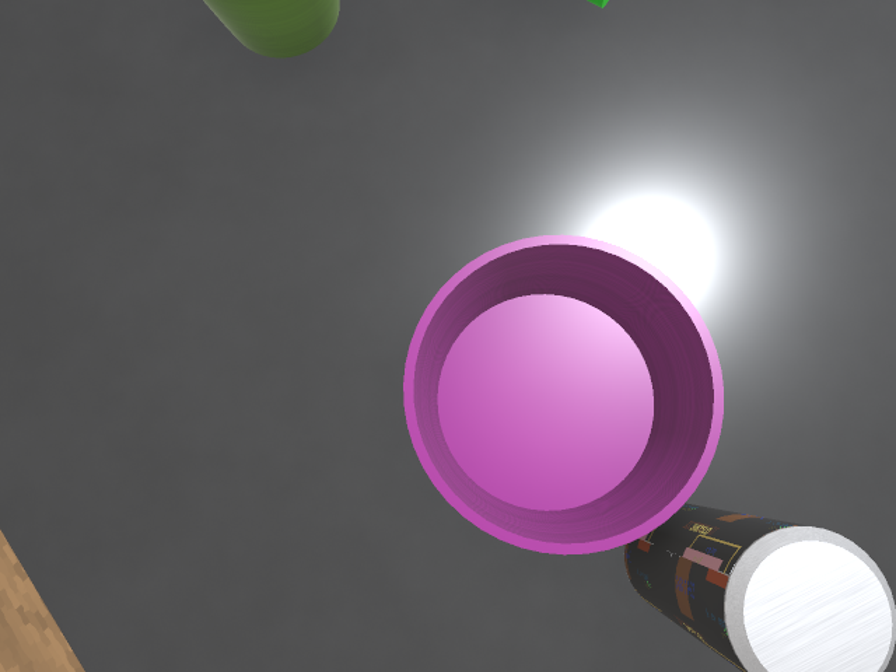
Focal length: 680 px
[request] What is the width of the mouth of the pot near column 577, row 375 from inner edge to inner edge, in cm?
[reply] 12.8
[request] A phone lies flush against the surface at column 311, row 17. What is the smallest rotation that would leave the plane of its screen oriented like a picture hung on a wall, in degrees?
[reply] 10
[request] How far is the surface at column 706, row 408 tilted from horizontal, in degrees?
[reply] 81
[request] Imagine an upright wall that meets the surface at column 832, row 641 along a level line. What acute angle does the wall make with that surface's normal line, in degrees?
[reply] 0
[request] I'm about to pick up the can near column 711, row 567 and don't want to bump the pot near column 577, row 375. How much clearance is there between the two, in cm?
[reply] 0.5
